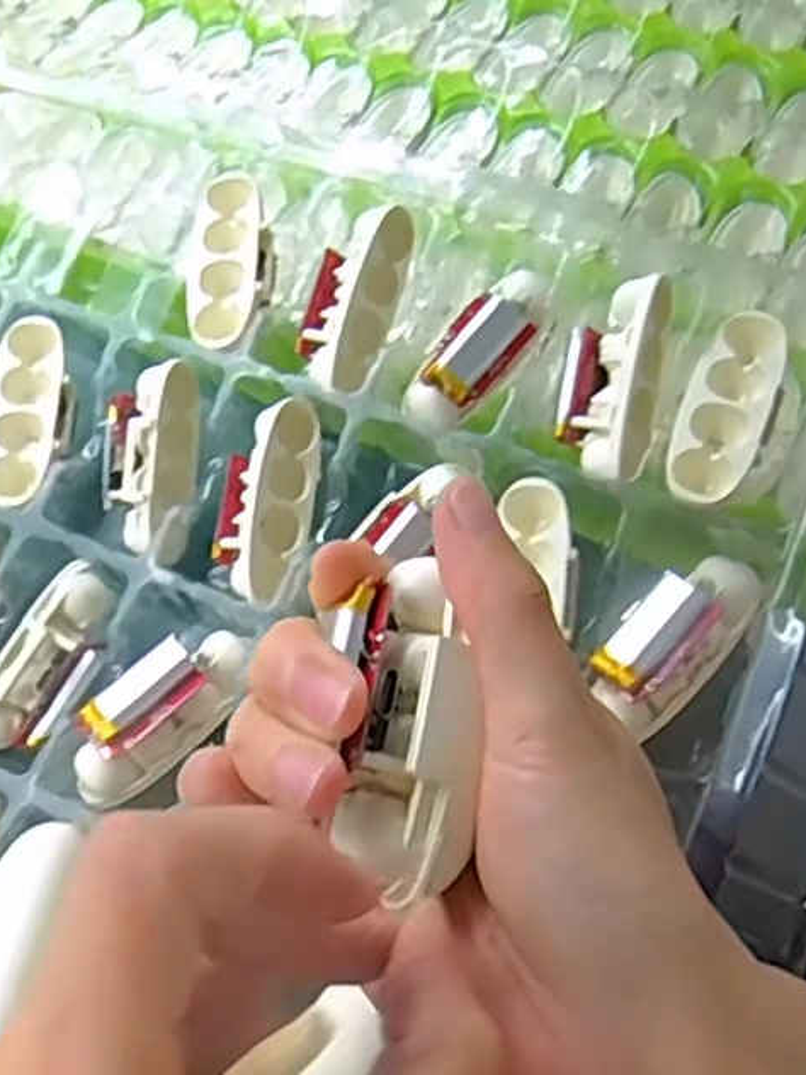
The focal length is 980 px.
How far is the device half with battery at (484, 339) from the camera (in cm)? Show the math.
Edges: (538, 274), (421, 423)
True size ≈ 5.9 cm
Size in pixels = sqrt((538 - 421)^2 + (423 - 274)^2) = 189 px
Depth = focal length * true size / size in pixels = 980 * 5.9 / 189 = 30.6 cm
